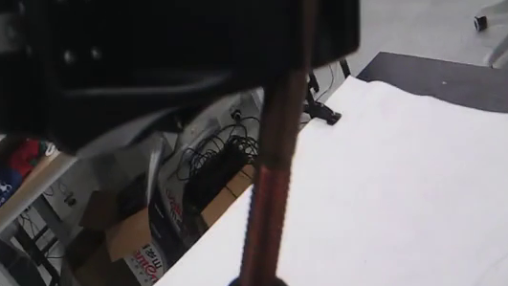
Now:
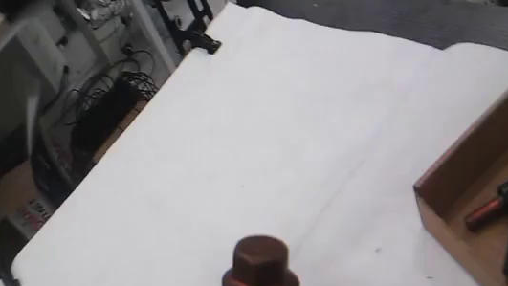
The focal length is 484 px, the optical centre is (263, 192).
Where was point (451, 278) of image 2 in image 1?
out of view
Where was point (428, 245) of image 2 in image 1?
out of view
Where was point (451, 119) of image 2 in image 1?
out of view
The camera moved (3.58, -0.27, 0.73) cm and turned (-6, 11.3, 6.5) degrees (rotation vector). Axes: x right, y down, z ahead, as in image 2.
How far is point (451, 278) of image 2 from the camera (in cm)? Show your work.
Match in image 1: out of view, so can't triangulate
Depth ≈ 34.1 cm
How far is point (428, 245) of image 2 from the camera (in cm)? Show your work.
Match in image 1: out of view, so can't triangulate
Depth ≈ 36.2 cm
